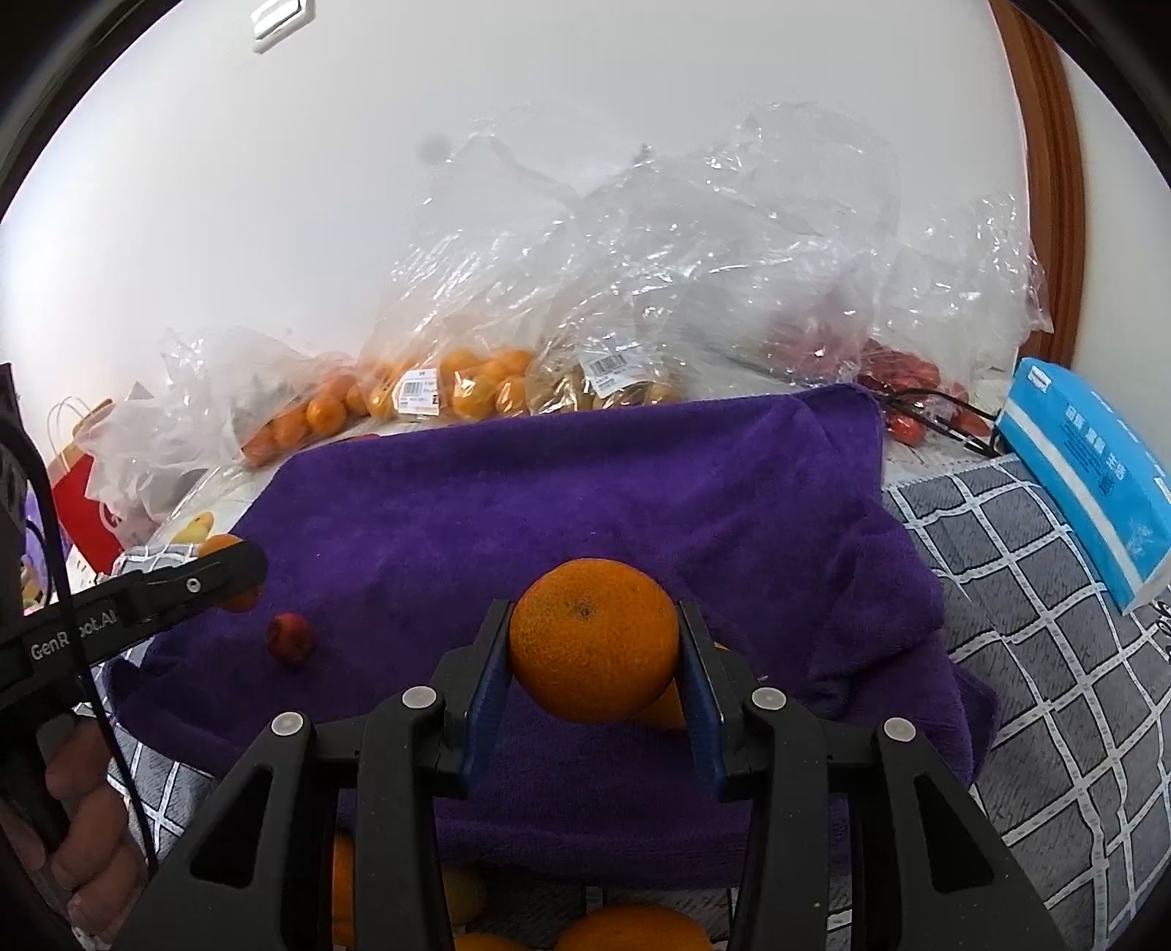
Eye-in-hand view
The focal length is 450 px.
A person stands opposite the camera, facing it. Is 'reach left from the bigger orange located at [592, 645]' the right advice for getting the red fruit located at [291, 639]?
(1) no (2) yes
1

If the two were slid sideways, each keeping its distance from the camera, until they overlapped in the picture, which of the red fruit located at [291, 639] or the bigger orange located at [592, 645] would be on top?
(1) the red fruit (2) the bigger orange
2

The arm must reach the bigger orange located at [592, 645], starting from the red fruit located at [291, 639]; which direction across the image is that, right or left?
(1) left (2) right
2

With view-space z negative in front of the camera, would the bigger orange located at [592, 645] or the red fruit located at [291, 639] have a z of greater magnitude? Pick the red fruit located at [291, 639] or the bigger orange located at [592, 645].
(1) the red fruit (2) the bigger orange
1

